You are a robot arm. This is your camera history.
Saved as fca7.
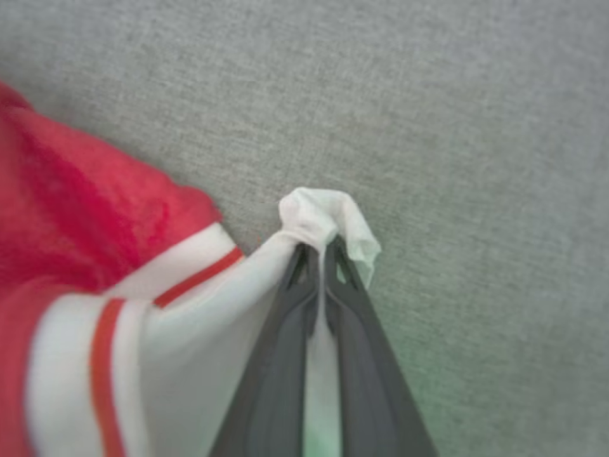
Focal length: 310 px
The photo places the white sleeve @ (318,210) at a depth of 9.3 cm.
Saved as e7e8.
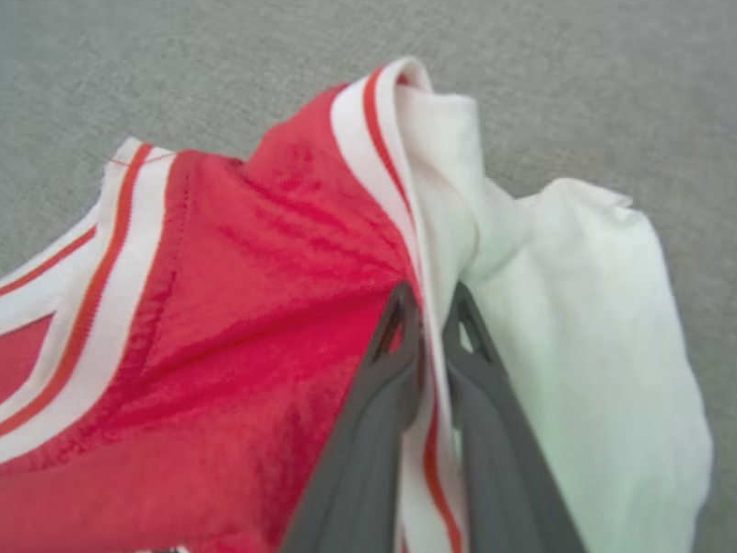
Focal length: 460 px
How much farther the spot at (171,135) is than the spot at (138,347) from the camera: 3.3 cm.
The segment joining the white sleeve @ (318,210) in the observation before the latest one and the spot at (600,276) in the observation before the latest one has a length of 10.5 cm.
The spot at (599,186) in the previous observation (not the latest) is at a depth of 10.3 cm.
